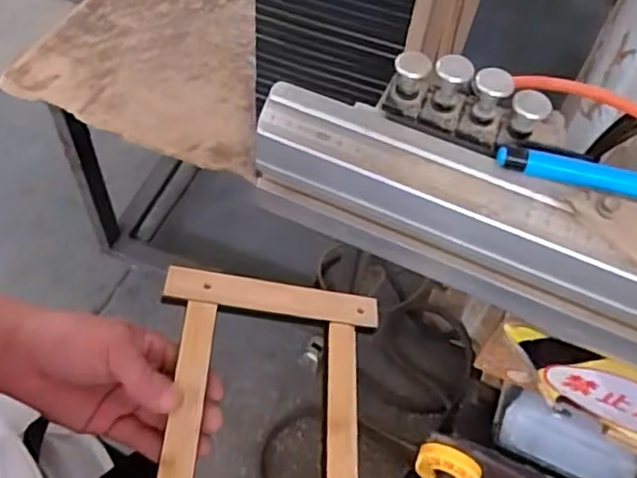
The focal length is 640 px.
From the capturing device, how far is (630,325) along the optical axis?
0.34m

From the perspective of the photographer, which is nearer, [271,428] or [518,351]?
[518,351]

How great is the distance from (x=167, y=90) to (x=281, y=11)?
491mm

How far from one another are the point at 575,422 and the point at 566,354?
163mm

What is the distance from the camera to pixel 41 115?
87.12 inches

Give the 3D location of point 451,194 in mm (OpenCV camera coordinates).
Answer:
(68, -24, 325)

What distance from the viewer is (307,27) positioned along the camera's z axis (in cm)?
74.6

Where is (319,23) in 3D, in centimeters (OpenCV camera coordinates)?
(0.1, -25.8, 73.4)

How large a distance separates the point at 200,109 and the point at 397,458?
0.90m

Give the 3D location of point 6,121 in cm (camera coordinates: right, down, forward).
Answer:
(-112.2, -42.3, 224.5)

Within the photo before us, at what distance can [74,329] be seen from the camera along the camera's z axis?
1.480ft

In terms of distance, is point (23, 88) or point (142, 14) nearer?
point (23, 88)

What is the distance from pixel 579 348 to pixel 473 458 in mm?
165

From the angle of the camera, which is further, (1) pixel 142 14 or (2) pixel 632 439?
(1) pixel 142 14

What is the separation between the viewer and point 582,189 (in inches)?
12.53

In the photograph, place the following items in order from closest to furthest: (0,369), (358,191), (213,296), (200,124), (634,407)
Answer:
(358,191) → (634,407) → (0,369) → (213,296) → (200,124)

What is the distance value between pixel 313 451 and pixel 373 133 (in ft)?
4.37

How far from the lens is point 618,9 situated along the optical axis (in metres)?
0.88

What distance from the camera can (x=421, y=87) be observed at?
338mm

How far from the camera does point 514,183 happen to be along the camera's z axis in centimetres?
32.1

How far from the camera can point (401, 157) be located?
1.086 ft

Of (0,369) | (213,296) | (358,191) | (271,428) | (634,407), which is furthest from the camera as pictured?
(271,428)

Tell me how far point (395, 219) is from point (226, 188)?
1575 mm
